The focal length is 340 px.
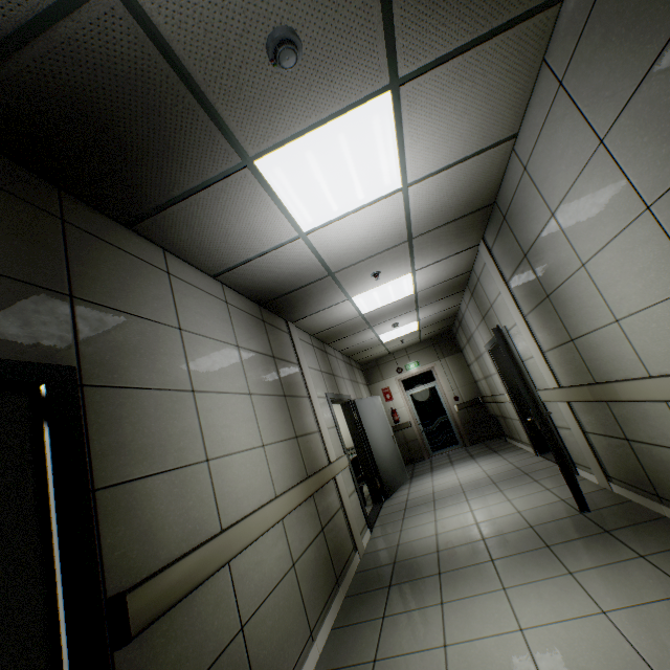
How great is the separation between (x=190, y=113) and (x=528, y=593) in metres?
3.83

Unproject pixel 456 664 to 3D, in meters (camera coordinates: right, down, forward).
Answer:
(0.74, 2.01, 2.04)

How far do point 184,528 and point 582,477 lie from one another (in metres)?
4.77

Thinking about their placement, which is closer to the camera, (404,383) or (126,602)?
(126,602)

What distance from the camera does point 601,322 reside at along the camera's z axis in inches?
106

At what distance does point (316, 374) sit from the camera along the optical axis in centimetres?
554

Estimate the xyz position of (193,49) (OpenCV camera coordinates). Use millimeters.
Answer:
(-641, -1288, 1513)

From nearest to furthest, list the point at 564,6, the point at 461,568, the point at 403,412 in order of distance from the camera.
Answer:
the point at 564,6
the point at 461,568
the point at 403,412

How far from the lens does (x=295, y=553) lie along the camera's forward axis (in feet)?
9.35

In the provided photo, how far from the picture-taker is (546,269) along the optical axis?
320 centimetres

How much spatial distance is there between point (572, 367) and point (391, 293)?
2.67 meters

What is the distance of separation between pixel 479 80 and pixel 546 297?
7.12 ft

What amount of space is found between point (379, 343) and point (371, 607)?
244 inches

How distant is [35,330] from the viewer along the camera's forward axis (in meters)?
1.50

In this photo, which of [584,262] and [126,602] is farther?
[584,262]

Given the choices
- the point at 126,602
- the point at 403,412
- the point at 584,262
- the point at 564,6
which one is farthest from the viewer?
the point at 403,412

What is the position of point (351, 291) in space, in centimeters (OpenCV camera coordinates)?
(23, -62, 477)

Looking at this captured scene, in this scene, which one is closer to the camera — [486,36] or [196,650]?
[196,650]

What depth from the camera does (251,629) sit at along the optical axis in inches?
80.7

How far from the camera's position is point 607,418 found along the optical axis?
3.18 meters

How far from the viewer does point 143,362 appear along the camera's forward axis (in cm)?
204

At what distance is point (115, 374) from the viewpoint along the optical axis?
1.82m

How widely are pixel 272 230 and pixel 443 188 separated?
1.65 meters
